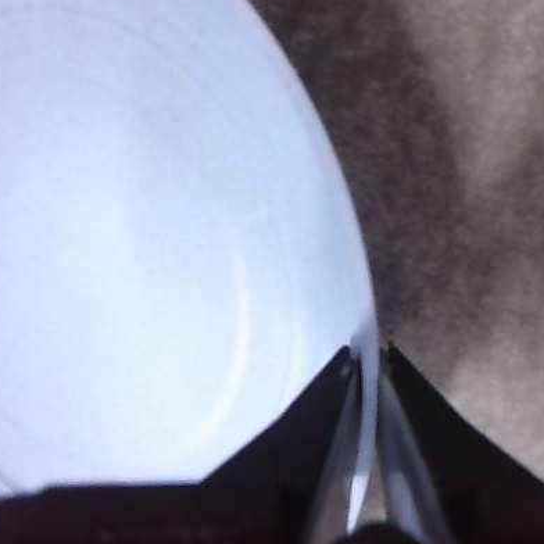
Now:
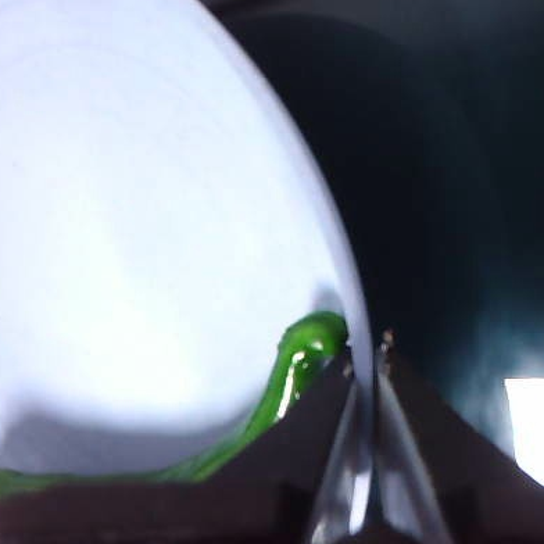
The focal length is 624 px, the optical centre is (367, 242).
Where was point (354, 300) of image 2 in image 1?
moved
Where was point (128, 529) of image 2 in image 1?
on the gripper
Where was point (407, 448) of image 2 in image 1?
on the gripper
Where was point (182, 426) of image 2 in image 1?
out of view
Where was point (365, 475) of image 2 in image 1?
moved
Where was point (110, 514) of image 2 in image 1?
on the gripper
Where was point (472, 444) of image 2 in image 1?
on the gripper
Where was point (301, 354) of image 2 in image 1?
out of view
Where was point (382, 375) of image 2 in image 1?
on the gripper
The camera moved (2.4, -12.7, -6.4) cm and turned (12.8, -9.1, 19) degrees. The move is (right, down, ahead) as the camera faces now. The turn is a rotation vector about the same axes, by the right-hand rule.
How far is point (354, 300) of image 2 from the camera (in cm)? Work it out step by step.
Same point in image 1: it moved, so can't triangulate
Depth by eye ≈ 12.1 cm
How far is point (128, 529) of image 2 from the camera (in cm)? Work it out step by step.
Same point in image 1: it moves with the camera, so can't triangulate
Depth by eye ≈ 5.3 cm
